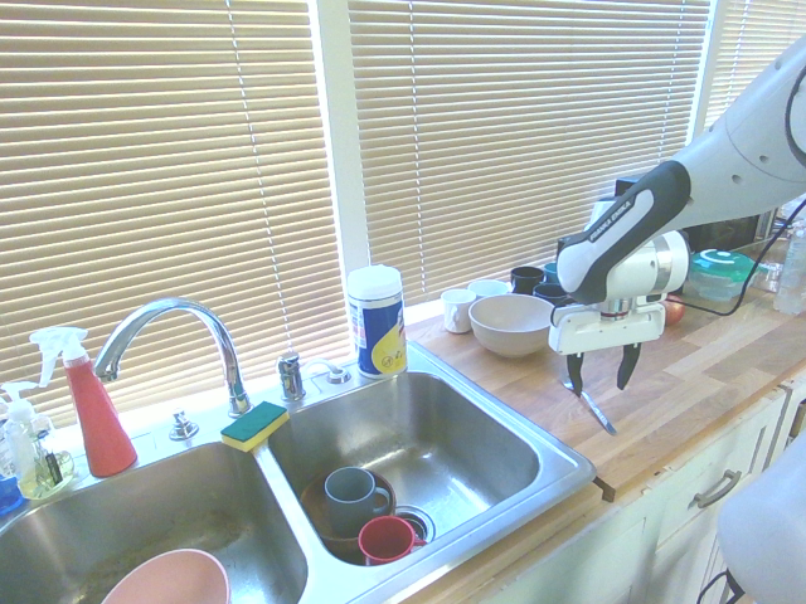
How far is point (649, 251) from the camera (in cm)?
66.0
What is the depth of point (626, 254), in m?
0.60
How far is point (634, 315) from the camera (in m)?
0.83
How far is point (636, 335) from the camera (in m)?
0.84
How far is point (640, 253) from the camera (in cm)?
65.8
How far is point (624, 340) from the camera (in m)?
0.84
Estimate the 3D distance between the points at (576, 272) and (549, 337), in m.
0.20
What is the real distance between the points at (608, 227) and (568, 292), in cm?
11.8
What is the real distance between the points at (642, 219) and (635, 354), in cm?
39.2
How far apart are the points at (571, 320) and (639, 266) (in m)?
0.17
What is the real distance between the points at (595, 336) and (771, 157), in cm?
42.5
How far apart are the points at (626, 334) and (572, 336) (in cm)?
10.1
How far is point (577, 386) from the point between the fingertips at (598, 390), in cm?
5.7
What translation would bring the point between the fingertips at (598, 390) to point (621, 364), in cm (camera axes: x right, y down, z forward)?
3.6, -4.9, -1.1
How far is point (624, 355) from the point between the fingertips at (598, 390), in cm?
7.8
